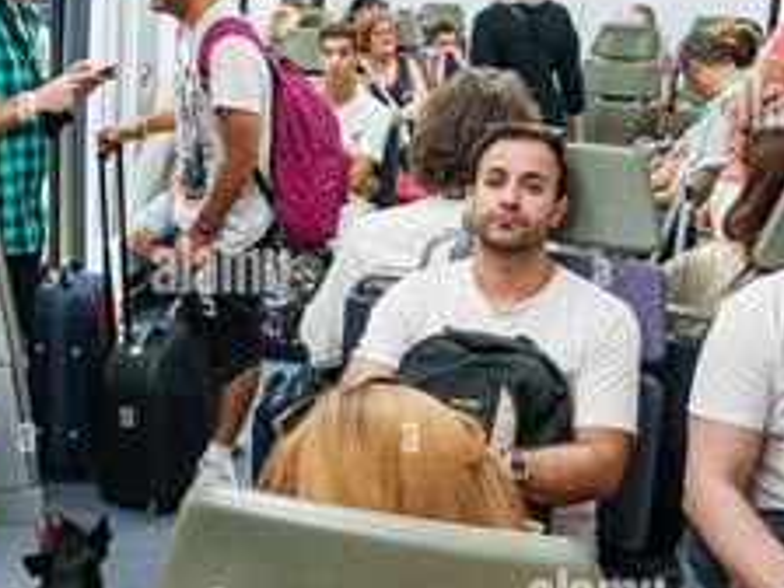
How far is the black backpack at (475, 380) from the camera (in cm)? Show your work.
Edge pixels: (421, 339), (569, 438)
Actual span ≈ 35.6 cm
Span in the image = √((569 − 421)² + (438 − 339)²) = 178 px
Focal length ≈ 1210 px
Depth = focal length × actual span ÷ span in the image = 1210 × 35.6 ÷ 178 = 242.0 cm
